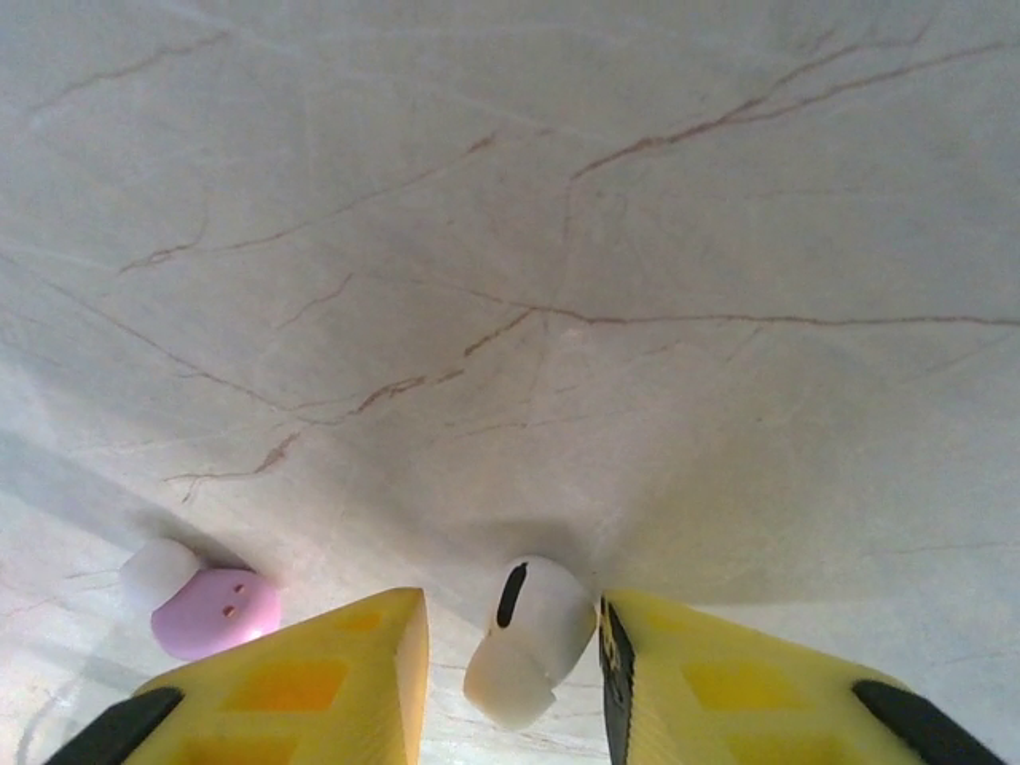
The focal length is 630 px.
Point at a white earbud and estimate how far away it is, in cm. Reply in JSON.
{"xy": [536, 638], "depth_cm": 8.7}
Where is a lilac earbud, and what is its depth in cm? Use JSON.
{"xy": [207, 612], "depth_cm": 10.2}
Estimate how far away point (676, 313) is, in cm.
6.2
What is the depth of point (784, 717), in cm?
5.8
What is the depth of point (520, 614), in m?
0.088
